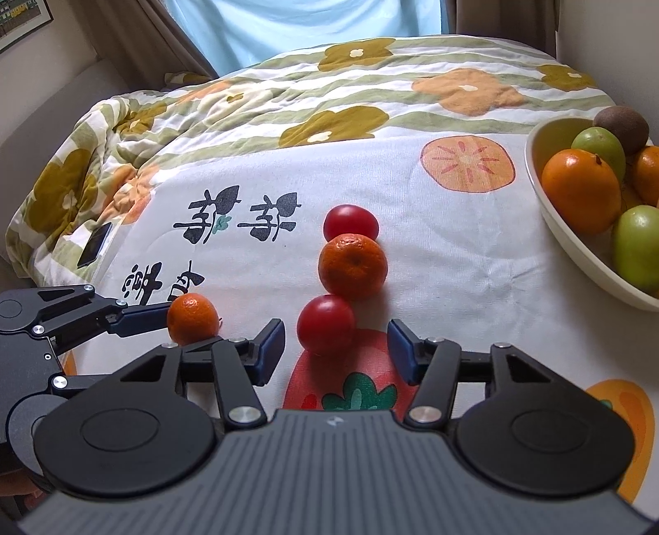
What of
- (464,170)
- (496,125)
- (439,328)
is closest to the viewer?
(439,328)

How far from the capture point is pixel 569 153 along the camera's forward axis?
147mm

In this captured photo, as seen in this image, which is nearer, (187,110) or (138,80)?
(187,110)

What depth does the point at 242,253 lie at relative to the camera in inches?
9.01

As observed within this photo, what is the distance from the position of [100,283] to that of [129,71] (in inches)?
63.93

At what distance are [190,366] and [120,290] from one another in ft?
0.723

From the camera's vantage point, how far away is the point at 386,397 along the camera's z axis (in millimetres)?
145

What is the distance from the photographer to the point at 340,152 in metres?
0.279

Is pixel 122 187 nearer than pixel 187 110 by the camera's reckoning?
Yes

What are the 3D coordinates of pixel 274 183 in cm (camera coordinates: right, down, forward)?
(-5.3, -6.4, 27.2)

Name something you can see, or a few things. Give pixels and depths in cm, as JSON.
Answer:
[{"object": "bowl", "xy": [577, 251], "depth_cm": 13.4}]

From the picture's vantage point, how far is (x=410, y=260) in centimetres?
19.2

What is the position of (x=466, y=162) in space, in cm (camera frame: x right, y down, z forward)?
(11.3, -7.7, 23.5)

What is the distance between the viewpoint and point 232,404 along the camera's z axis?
0.201 feet

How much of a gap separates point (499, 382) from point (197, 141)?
93.5cm

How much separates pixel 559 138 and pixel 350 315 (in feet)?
0.764

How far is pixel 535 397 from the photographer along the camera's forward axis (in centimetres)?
5.5

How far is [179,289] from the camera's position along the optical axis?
0.221 metres
